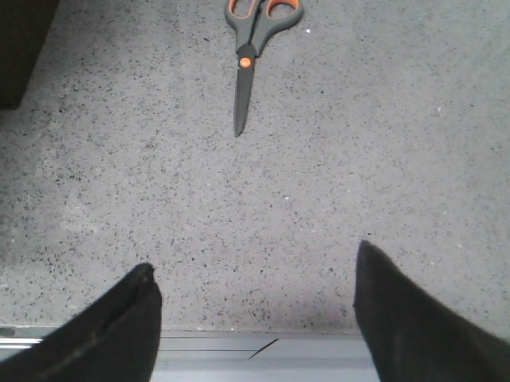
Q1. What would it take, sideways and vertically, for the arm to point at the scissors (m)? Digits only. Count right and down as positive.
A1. -0.004, -0.077

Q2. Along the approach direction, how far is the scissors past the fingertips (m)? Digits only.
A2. 0.327

